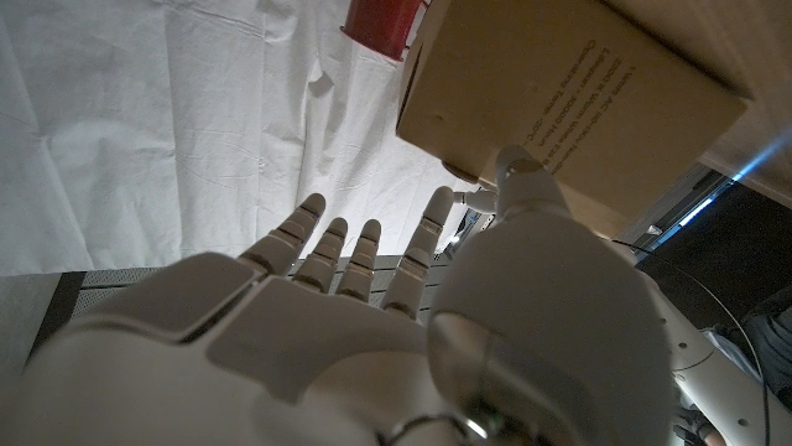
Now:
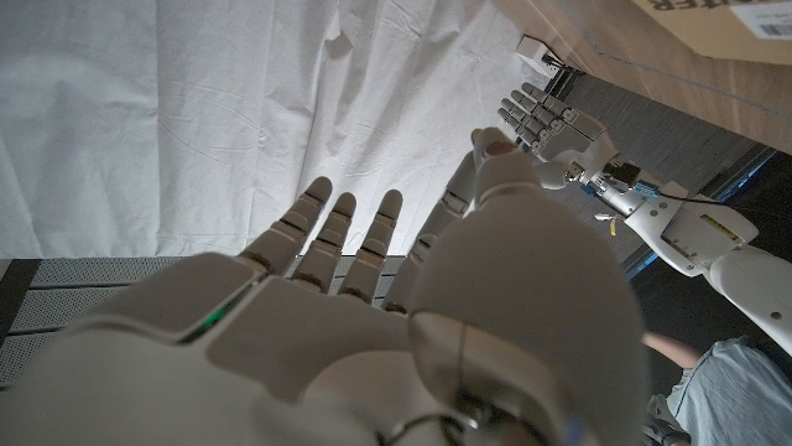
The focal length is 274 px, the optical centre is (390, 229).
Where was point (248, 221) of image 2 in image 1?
[254, 233]
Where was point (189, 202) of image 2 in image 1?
[205, 221]
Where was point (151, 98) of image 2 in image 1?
[169, 142]
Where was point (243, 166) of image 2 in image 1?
[247, 189]
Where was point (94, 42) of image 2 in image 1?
[125, 107]
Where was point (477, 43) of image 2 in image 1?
hidden
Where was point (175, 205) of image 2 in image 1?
[193, 223]
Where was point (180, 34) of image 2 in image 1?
[188, 92]
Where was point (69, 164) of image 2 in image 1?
[111, 198]
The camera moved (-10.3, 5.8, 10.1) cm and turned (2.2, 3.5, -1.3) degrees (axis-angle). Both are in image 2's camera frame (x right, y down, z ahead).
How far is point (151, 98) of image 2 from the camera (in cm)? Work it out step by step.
Match in image 1: (169, 142)
Lens distortion: small, but non-square pixels can throw off triangulation
Depth by eye ~ 54.8 cm
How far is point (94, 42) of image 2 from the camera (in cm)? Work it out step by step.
Match in image 1: (125, 107)
Lens distortion: small, but non-square pixels can throw off triangulation
Depth by eye ~ 47.0 cm
